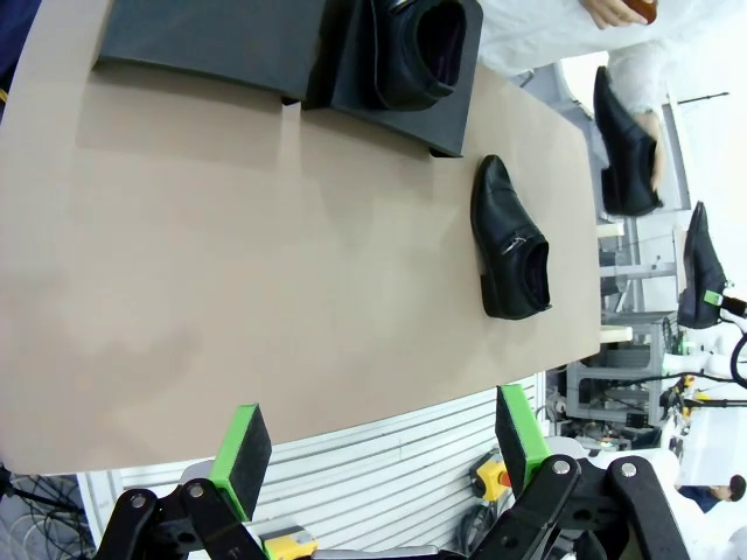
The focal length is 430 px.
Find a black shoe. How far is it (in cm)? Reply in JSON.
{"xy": [511, 245], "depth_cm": 61.7}
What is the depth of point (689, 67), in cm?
285.7
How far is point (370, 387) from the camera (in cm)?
51.8
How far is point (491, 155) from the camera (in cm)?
67.2
